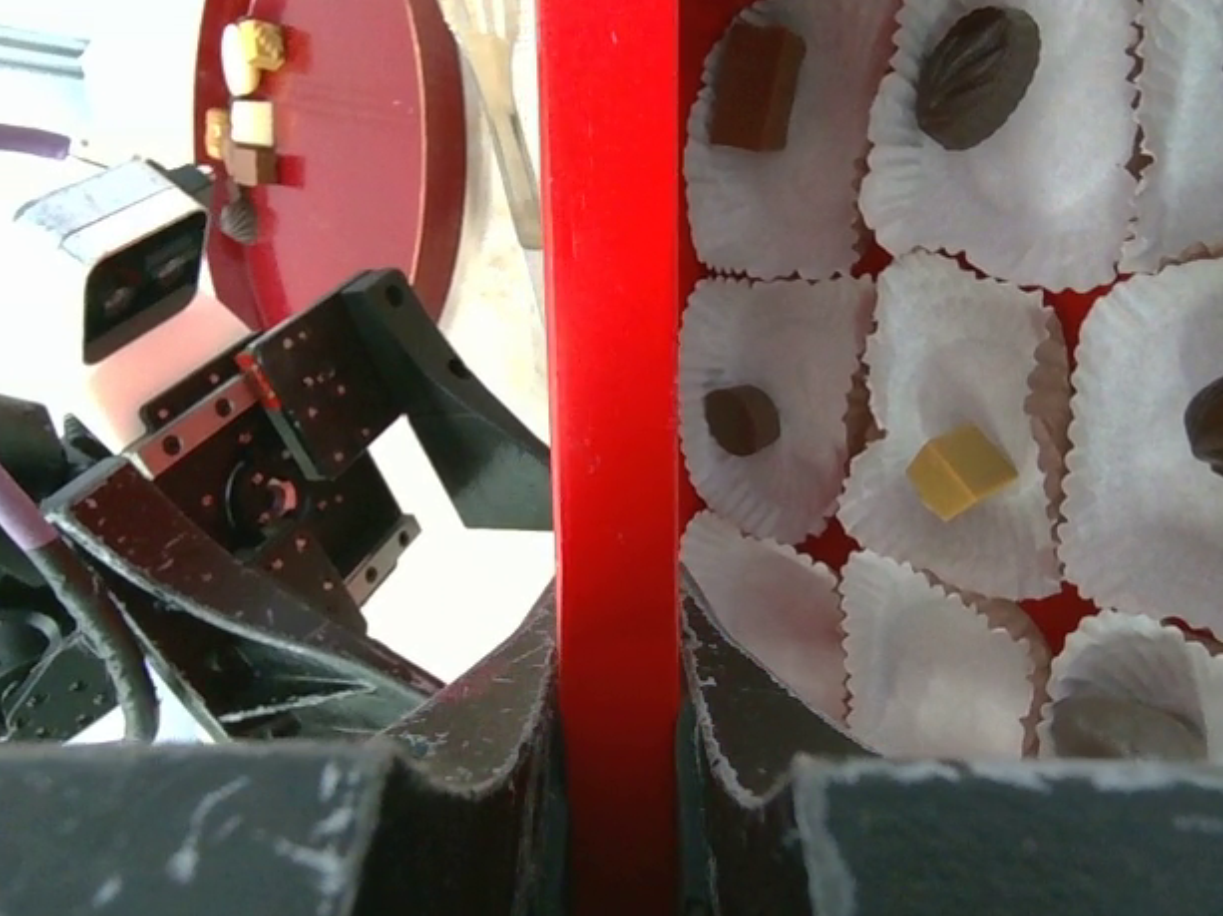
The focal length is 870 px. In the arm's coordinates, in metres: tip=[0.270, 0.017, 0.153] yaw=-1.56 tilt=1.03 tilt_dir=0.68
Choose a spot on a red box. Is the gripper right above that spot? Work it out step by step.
Red box: pixel (631, 30)
Going straight down, the gripper lands at: (960, 496)
Error right in the image ≈ 0.046 m, after correcting for the viewing angle (in raw pixels, the point is left of the landing spot)
Error up in the image ≈ 0.069 m
Image right, in the arm's axes = (cos(yaw), sin(yaw)) = (cos(-1.56), sin(-1.56)) = (0.011, -1.000)
Image up, in the arm's axes = (-sin(yaw), cos(yaw)) = (1.000, 0.011)
Move = error right × image right + error up × image up = 0.046 × (0.011, -1.000) + 0.069 × (1.000, 0.011) = (0.070, -0.045) m
New position = tip + move = (0.270, 0.017) + (0.070, -0.045) = (0.340, -0.028) m
Length of the move = √(0.070² + (-0.045)²) = 0.083 m
Lined up (within 0.02 m)? 0.083 ≥ 0.02, so no
